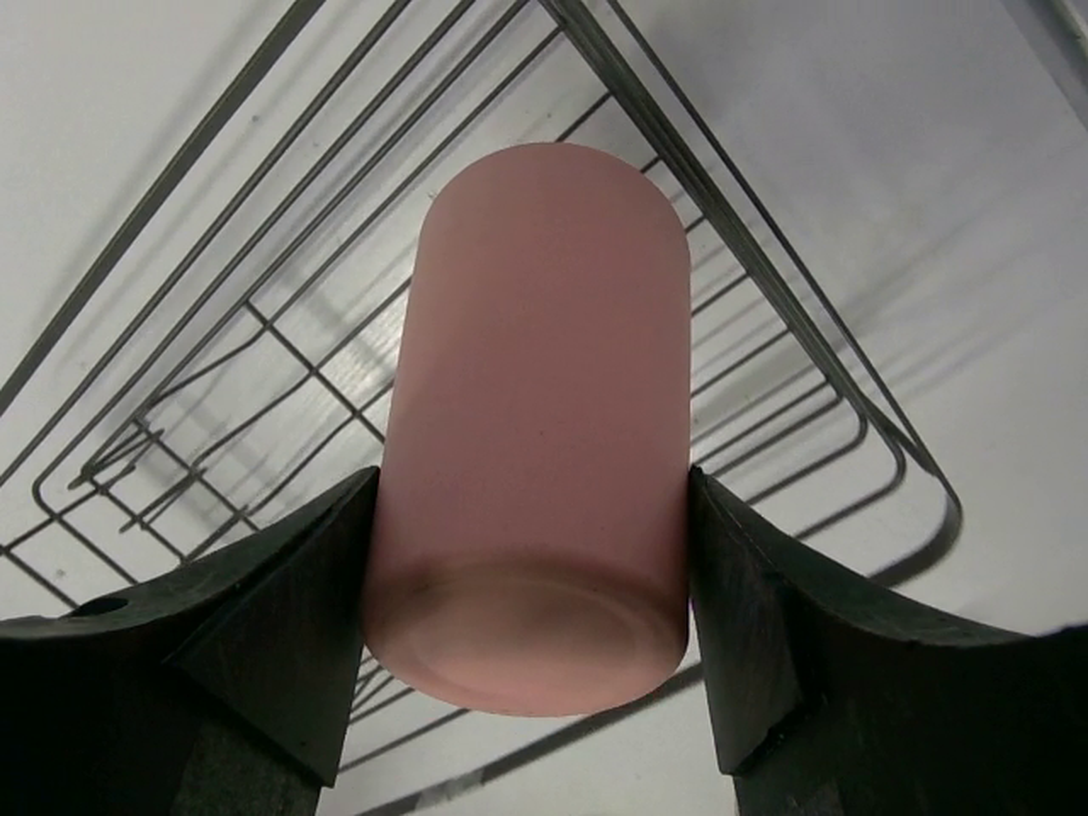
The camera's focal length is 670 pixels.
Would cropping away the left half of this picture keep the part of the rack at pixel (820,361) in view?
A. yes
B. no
A
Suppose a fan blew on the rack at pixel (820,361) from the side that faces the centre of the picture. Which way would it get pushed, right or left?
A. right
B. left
A
